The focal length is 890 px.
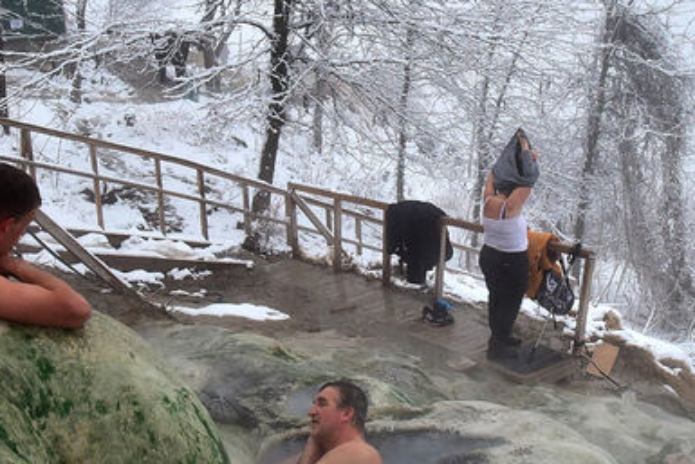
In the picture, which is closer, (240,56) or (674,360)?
(674,360)

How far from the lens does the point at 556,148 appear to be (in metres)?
18.1

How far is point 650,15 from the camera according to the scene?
1821 cm

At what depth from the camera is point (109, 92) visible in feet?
50.6

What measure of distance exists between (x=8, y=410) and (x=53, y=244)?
578 cm

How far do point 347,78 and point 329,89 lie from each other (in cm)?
47

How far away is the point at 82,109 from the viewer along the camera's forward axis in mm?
15351

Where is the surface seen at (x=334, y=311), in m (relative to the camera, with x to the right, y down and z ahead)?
(-0.13, 0.74, 8.69)

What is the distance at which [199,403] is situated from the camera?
3.92 meters

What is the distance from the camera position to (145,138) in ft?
53.6

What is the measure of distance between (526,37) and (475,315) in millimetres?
6282

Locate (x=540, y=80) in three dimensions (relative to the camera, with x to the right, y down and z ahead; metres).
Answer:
(3.15, -2.51, 14.64)

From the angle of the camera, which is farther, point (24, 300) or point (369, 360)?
point (369, 360)

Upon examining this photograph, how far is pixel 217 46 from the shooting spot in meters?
13.4

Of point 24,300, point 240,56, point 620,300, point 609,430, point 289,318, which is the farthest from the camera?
point 620,300

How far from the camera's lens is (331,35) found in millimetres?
11252

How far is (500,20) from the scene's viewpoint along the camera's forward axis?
12520 mm

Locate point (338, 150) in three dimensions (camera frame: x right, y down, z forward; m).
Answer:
(-0.14, -1.19, 12.82)

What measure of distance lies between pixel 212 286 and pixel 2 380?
584cm

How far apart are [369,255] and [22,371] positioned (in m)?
12.2

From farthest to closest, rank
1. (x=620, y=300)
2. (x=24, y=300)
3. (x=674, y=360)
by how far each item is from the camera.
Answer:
(x=620, y=300)
(x=674, y=360)
(x=24, y=300)

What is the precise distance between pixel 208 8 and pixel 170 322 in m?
6.19

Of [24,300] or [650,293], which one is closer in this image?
[24,300]
